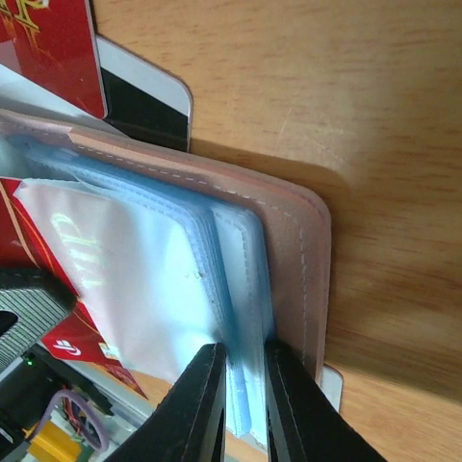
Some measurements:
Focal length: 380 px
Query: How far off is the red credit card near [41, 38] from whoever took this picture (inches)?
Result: 2.7
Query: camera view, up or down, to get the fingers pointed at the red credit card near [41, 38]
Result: up
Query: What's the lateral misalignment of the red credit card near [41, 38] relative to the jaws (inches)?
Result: 1.5 to the left
